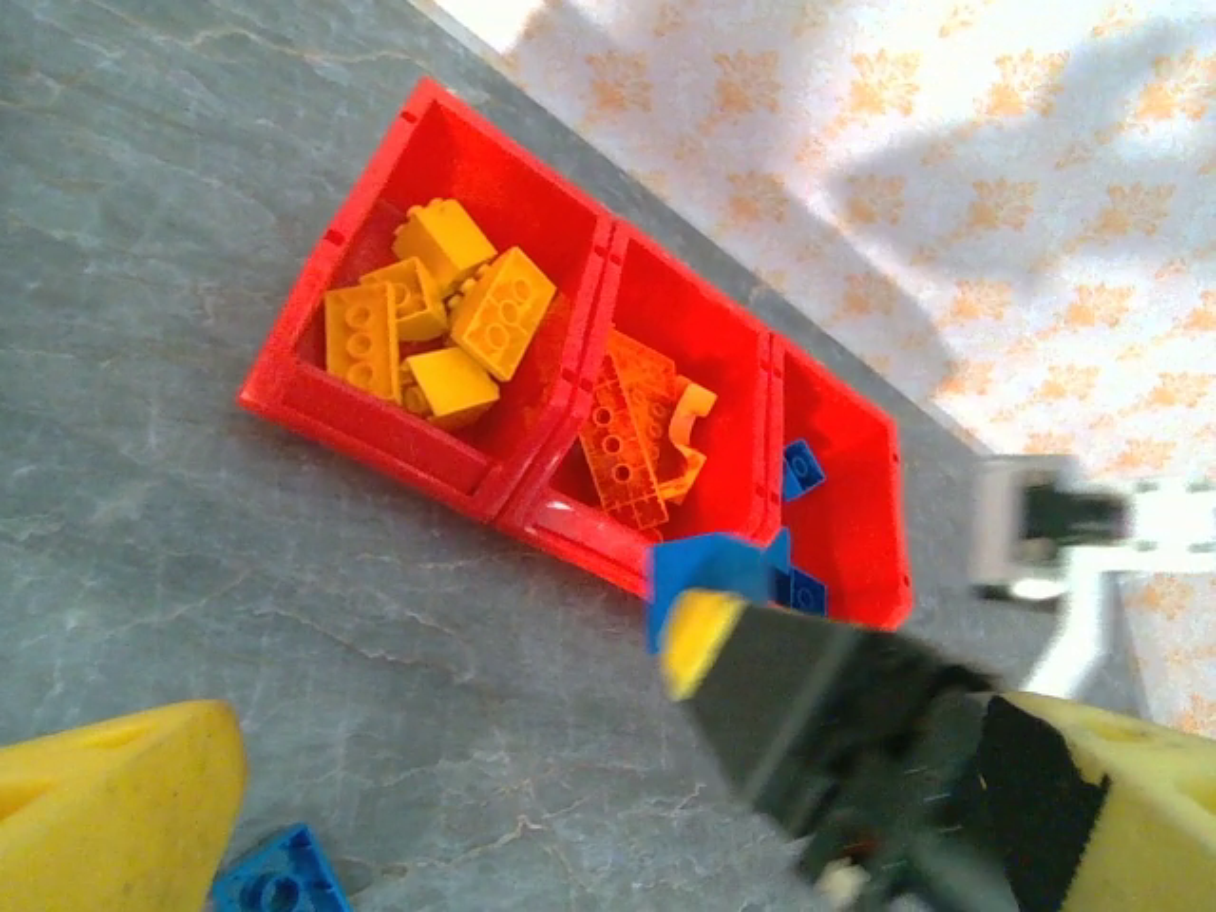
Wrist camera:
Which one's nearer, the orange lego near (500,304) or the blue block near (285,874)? The blue block.
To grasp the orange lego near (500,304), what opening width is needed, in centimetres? 4.4 cm.
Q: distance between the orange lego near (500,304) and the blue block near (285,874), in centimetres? 25.0 cm.
